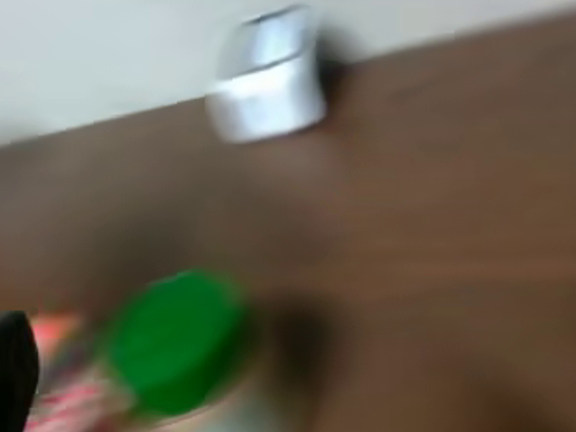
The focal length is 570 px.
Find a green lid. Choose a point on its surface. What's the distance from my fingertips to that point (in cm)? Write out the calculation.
Where the fingertips would meet: pixel (309, 354), depth ≈ 9.5 cm
Green lid: pixel (174, 344), depth ≈ 23.6 cm
Ahead = object depth − fingertip depth = 23.6 − 9.5 = 14.1 cm
Right of the fingertips ≈ -5.7 cm
Down from the fingertips ≈ 4.8 cm
Total distance = √(ahead² + right² + down²) = √(14.1² + (-5.7)² + 4.8²) = 15.9 cm
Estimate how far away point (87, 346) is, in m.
0.39
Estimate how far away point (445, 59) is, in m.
0.55
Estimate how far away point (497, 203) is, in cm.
35.3
